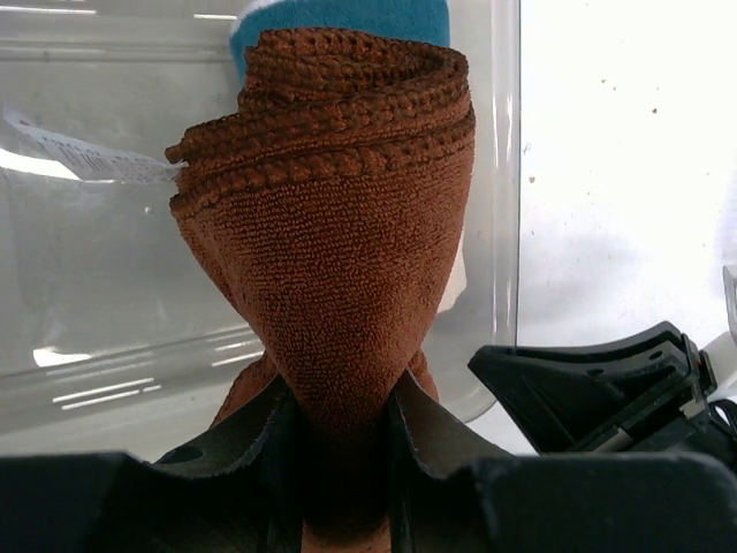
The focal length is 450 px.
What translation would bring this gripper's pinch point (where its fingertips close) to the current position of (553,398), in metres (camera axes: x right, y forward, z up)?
(0.116, 0.125, -0.048)

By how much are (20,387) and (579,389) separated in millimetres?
335

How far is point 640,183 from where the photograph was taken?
0.45 metres

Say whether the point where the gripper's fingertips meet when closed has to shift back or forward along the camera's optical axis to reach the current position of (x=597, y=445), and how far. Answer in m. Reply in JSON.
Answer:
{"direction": "forward", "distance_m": 0.105}

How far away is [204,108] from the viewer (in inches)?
10.87

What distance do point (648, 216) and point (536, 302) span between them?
6.42 inches

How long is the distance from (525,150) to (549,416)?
0.22 m

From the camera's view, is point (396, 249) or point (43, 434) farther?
point (43, 434)

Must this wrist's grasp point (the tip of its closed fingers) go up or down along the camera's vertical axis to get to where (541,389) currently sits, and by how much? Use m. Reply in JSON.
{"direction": "down", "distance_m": 0.043}

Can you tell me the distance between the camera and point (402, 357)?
0.11 meters

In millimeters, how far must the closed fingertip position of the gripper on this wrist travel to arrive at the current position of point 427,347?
244

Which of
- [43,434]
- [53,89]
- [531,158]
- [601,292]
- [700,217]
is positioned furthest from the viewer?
[700,217]

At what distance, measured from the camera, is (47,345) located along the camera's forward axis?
27.0 cm

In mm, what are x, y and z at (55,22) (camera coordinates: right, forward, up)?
(-172, 239, 138)

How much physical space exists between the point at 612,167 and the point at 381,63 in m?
0.40

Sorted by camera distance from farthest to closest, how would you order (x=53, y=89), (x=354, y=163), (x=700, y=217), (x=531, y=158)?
(x=700, y=217) > (x=531, y=158) > (x=53, y=89) > (x=354, y=163)

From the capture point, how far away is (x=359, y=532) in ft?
0.37

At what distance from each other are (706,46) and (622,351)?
1.222 feet

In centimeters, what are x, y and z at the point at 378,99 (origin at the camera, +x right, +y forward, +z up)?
(0.0, 8.9, 3.6)

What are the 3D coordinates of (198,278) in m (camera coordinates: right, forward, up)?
(-0.118, 0.297, 0.001)

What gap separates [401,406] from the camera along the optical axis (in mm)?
95

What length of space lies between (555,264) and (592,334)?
0.330 feet

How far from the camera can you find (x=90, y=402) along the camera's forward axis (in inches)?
11.29

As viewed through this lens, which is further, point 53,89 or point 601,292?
point 601,292

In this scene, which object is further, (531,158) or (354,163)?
(531,158)

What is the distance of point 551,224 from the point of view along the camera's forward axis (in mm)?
411

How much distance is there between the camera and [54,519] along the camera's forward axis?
0.03 m
